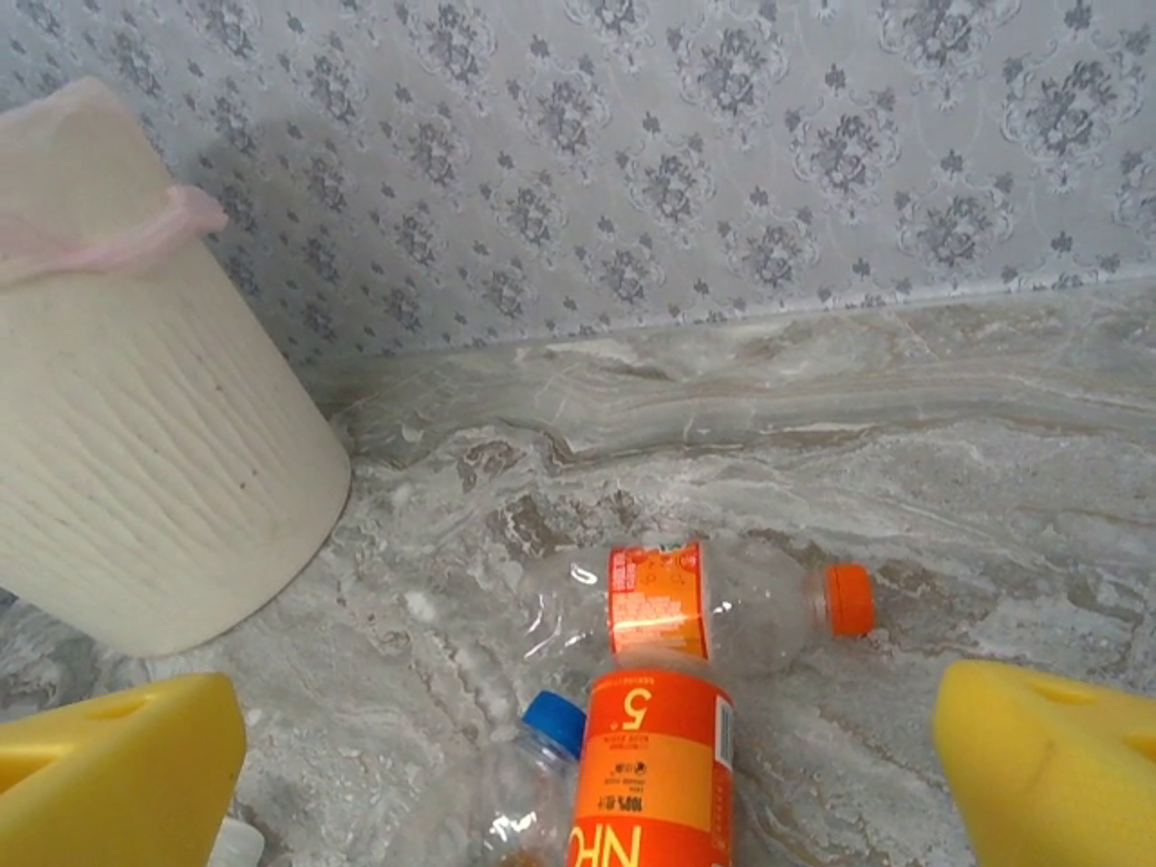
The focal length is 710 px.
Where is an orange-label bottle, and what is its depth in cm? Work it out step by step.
Position in the image: (656, 777)
Endpoints: (582, 767), (732, 767)
Size in pixels = 732 - 582 = 150 px
True size ~ 5.5 cm
Distance from the camera = focal length * true size / size in pixels = 710 * 5.5 / 150 = 26.0 cm
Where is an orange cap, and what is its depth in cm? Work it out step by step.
Position in the image: (849, 582)
Endpoints: (850, 564), (850, 634)
Size in pixels = 634 - 564 = 70 px
True size ~ 3.0 cm
Distance from the camera = focal length * true size / size in pixels = 710 * 3.0 / 70 = 30.4 cm
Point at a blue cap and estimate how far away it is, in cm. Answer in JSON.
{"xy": [555, 717], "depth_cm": 28.9}
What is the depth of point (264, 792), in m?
0.370
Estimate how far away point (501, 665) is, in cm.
37.4
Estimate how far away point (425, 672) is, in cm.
38.8
